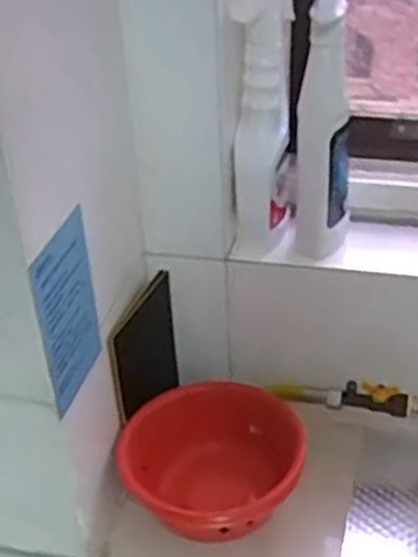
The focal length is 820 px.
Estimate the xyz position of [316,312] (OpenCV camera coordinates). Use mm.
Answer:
(113, 35, 859)

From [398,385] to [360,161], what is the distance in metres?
0.257

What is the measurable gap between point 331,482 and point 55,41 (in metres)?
0.571

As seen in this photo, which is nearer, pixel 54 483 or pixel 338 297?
pixel 54 483

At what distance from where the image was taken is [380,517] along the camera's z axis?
35.13 inches

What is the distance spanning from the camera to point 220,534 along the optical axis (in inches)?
30.09

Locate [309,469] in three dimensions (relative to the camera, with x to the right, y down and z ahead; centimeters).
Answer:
(12.1, 23.1, 97.1)

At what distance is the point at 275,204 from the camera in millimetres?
840

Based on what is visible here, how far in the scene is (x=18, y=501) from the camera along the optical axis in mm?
767

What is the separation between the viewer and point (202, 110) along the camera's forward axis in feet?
2.628

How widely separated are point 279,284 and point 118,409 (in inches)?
8.24

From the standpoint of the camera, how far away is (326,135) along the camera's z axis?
0.782 meters

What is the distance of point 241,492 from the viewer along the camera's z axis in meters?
0.867

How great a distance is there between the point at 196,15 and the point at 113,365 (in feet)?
1.074

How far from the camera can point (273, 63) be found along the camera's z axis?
0.788 m

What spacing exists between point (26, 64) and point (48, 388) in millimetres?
316

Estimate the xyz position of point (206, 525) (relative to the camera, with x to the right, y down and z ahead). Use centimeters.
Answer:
(-0.3, 23.4, 76.0)

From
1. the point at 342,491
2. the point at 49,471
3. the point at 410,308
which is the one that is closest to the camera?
the point at 49,471

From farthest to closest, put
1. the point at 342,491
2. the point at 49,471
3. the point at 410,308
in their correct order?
the point at 342,491 → the point at 410,308 → the point at 49,471

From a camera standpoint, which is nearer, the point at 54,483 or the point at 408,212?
the point at 54,483

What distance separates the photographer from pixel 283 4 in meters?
0.789

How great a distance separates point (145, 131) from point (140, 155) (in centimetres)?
2.5

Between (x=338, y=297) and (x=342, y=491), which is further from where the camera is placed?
(x=342, y=491)
